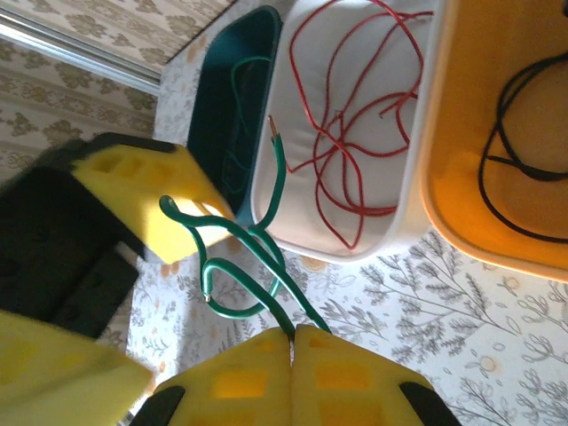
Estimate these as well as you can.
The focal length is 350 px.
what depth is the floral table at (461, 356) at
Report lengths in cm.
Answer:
around 23.3cm
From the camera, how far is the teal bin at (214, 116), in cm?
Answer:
around 46.7cm
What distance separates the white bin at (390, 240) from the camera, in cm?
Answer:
around 21.5cm
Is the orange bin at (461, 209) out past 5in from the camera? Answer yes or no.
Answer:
yes
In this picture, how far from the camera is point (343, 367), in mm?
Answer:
around 71mm
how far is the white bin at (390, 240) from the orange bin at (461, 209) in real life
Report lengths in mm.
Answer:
around 48mm
